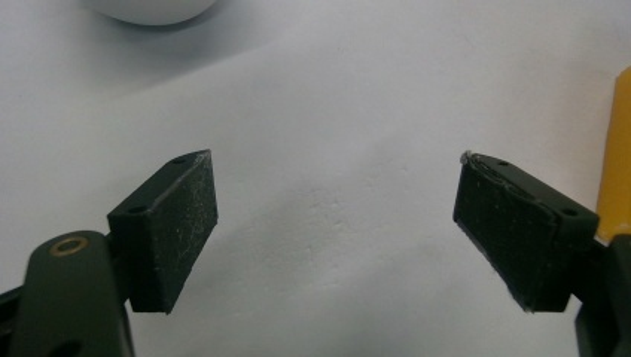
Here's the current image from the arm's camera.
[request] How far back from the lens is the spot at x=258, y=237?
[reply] 135 mm
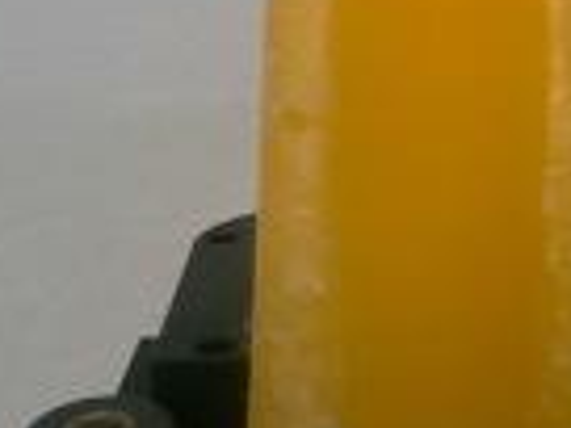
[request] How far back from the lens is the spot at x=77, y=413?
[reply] 81 mm
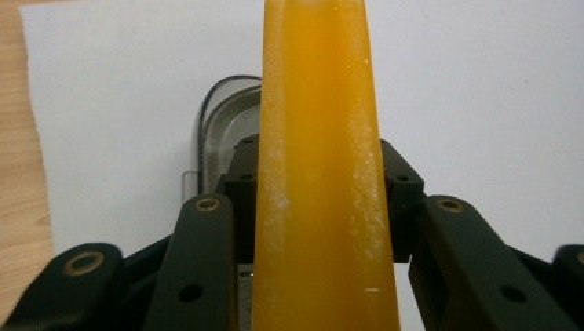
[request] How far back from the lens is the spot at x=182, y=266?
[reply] 58 mm
